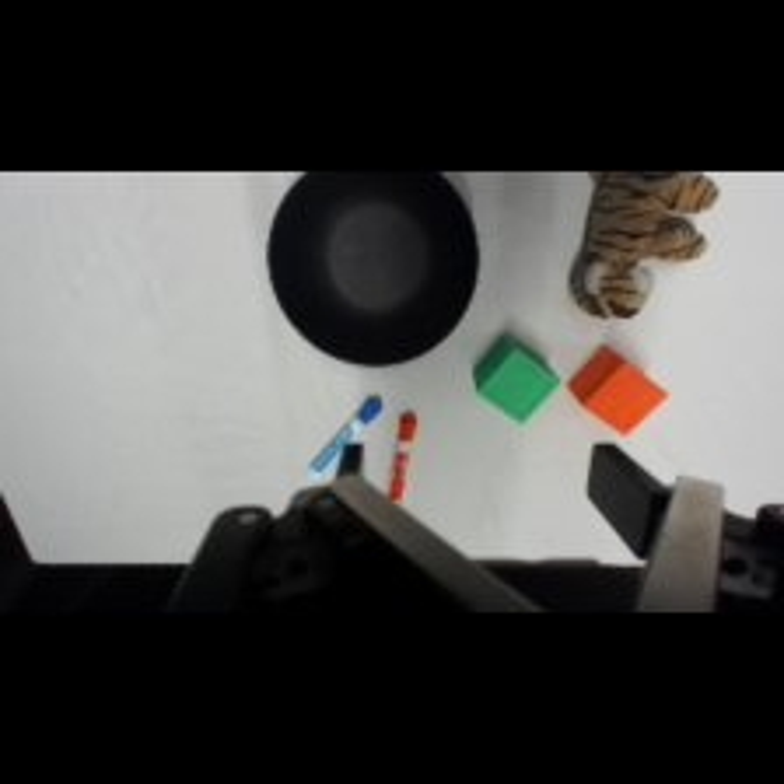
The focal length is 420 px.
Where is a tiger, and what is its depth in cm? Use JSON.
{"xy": [638, 236], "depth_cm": 32.7}
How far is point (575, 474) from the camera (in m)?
0.48
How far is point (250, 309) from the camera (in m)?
0.43
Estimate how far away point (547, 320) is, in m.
0.42
